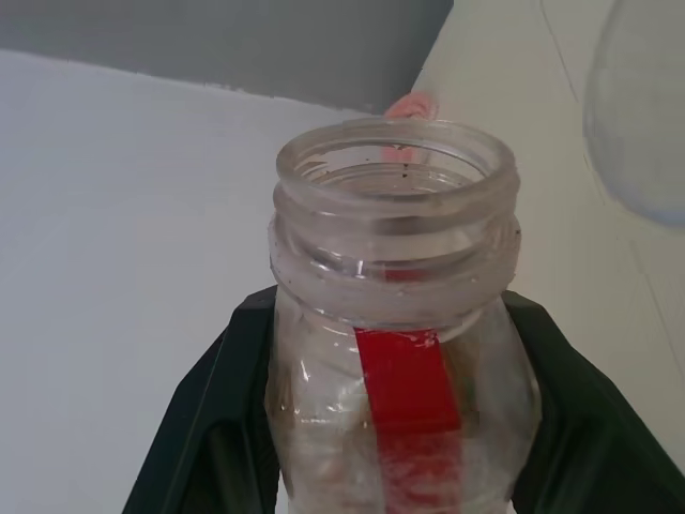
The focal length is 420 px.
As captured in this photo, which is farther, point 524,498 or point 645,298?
point 645,298

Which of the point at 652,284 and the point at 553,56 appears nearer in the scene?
the point at 652,284

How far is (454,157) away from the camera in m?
0.079

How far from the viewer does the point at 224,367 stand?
6.7 centimetres

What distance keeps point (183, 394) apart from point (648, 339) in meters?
0.285

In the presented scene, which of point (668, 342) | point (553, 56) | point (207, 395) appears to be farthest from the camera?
point (553, 56)

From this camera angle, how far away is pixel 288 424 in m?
0.065

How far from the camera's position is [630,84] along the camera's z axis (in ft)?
0.958

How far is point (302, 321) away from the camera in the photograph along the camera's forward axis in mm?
69

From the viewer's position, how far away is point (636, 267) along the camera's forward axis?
27.3 centimetres

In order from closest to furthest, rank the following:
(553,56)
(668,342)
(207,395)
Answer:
(207,395) < (668,342) < (553,56)

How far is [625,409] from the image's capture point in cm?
6.4

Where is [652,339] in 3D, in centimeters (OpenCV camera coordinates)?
(18.3, 4.8, 25.6)

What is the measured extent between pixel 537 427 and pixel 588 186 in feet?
1.008

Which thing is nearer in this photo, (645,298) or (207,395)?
(207,395)

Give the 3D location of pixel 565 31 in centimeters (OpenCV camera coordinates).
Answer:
(19.0, -20.0, 37.1)

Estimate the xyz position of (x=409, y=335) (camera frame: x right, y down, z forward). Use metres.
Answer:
(0.009, 0.011, 0.064)

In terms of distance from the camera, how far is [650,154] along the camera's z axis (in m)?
0.272

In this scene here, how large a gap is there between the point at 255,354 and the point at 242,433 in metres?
0.012

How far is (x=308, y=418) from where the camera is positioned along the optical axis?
63mm

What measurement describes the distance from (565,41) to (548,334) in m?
0.392
